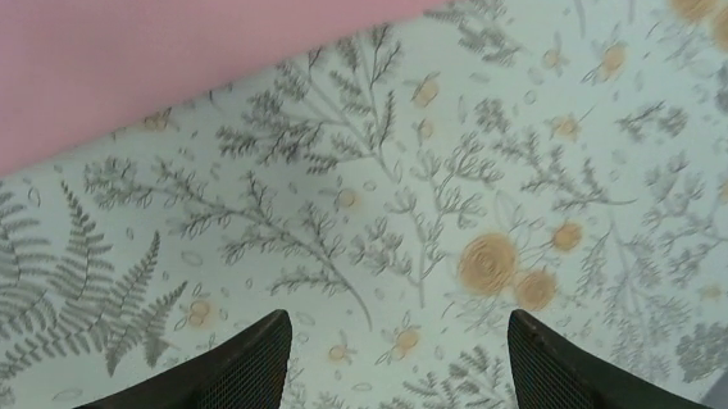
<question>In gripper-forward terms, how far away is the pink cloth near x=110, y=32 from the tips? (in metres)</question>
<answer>around 0.121 metres</answer>
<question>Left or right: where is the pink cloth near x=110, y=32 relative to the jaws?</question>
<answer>left</answer>
